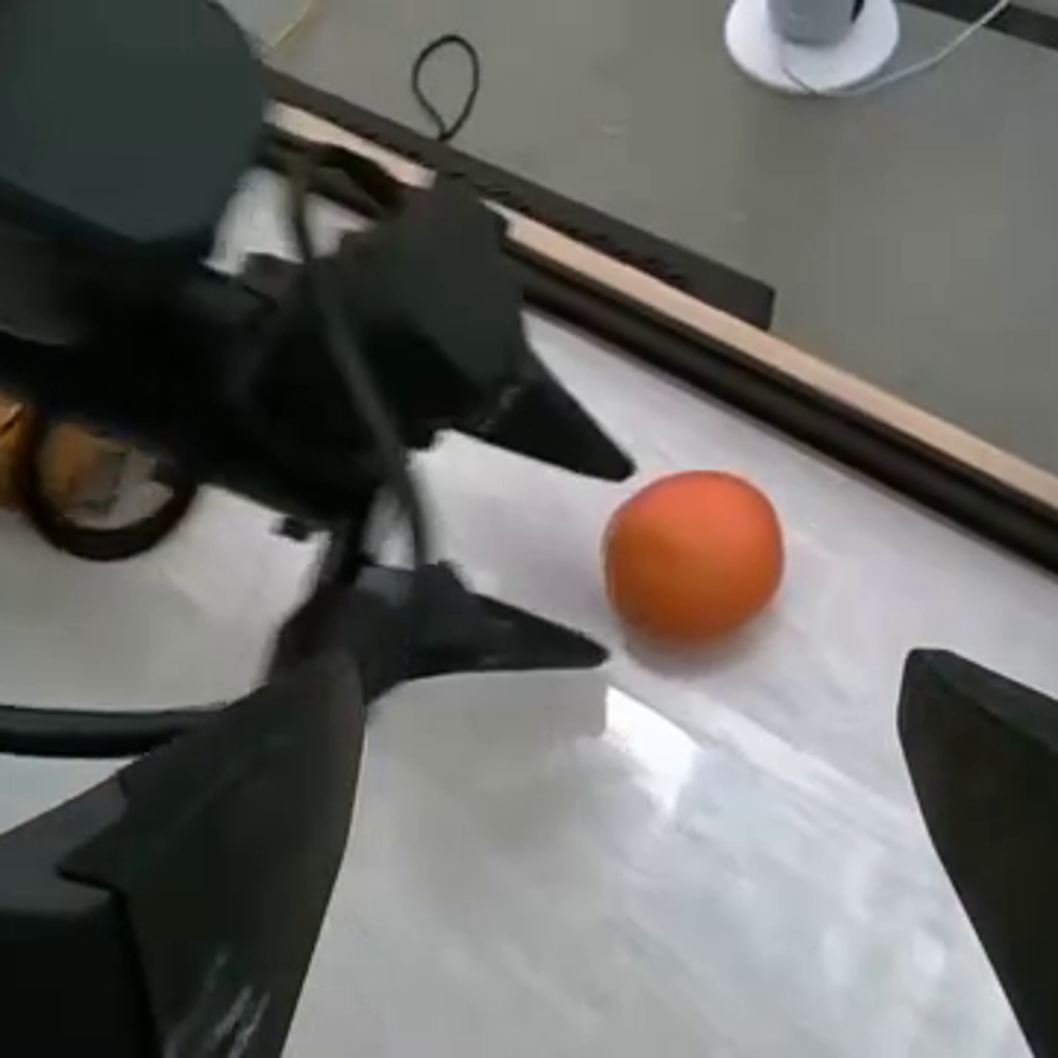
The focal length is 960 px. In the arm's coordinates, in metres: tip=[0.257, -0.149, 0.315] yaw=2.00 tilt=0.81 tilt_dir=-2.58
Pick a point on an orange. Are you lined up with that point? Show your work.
Orange: at (692, 539)
Going straight down, the gripper lands at: (677, 905)
Gap right in the image ~ 0.015 m
Gap up in the image ~ 0.137 m
Image right, in the arm's axes = (cos(yaw), sin(yaw)) = (cos(2.00), sin(2.00)) = (-0.416, 0.909)
Image up, in the arm's axes = (-sin(yaw), cos(yaw)) = (-0.909, -0.416)
Move = gap right * image right + gap up * image up = 0.015 * (-0.416, 0.909) + 0.137 * (-0.909, -0.416) = (-0.131, -0.043) m
Target = tip + move = (0.257, -0.149) + (-0.131, -0.043) = (0.126, -0.192) m
Distance to move = sqrt((-0.131)**2 + (-0.043)**2) = 0.138 m
Lined up (within 0.02 m)? 0.138 >= 0.02, so no
